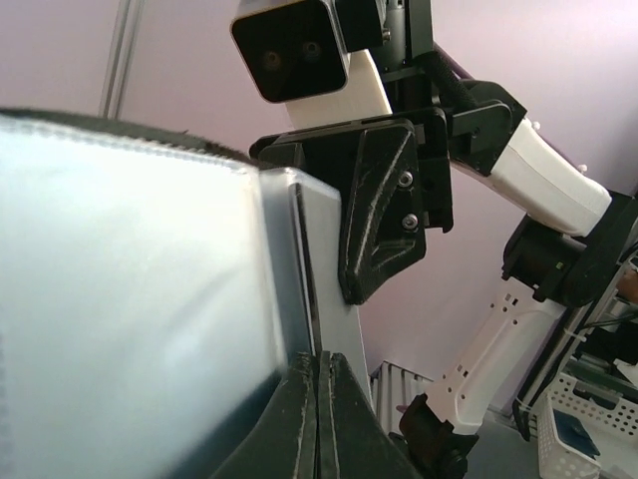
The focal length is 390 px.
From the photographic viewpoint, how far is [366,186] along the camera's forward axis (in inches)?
5.88

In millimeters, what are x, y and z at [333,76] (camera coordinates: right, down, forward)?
(8, -70, 171)

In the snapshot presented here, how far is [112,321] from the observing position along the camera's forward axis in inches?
2.44

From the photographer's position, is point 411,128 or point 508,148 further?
point 508,148

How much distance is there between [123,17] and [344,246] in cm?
83.1

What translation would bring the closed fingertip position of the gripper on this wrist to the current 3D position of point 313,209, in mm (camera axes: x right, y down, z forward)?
(-1, -42, 17)

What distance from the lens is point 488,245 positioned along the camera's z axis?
29.50 inches

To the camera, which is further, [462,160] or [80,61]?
[80,61]

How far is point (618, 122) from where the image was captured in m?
0.651

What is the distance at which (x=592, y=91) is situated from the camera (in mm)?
645

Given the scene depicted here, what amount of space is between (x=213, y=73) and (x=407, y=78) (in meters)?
0.611

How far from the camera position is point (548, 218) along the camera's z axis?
1.228 ft

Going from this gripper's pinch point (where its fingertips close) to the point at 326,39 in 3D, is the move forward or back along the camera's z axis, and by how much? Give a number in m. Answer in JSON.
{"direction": "forward", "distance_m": 0.062}

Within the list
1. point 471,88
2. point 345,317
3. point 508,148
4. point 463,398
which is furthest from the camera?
point 463,398

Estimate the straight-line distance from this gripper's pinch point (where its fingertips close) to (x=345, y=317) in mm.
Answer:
38

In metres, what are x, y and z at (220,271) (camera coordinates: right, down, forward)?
(-0.021, 0.008, 0.087)

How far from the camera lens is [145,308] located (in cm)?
6.8

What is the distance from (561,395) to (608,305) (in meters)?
0.264

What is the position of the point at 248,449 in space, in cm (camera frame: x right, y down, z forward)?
(-1.0, 3.0, 5.5)

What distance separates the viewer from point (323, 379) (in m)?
0.079

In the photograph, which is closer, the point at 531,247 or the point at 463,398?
the point at 531,247

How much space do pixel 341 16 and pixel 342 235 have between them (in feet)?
0.296

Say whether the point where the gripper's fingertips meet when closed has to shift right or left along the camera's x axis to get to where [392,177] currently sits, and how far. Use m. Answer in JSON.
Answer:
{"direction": "right", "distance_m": 0.029}

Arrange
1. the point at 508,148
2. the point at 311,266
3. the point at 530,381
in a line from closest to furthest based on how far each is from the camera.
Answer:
the point at 311,266 → the point at 508,148 → the point at 530,381

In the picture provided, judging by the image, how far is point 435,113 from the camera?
0.593ft

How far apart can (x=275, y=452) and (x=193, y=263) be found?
40mm

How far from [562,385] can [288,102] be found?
0.952 meters
